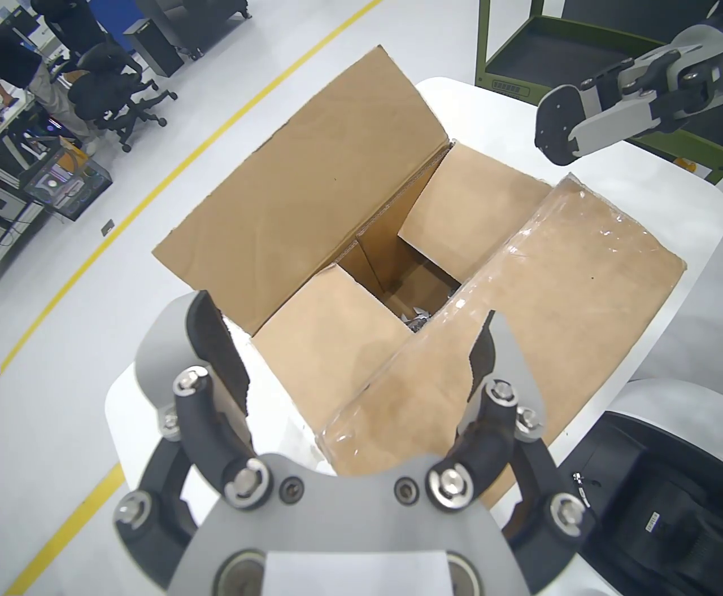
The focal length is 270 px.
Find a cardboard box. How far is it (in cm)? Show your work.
Pixel: (357, 218)
Endpoints: (294, 401), (525, 174)
Span in pixels = sqrt((525 - 294)^2 + (401 - 174)^2) = 324 px
True span ≈ 30.8 cm
Depth = focal length * true span / span in pixels = 270 * 30.8 / 324 = 25.7 cm
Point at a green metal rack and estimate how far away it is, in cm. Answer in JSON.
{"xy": [551, 52], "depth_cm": 73.4}
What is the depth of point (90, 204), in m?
2.04
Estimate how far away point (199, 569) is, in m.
0.05
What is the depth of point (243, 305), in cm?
27.2
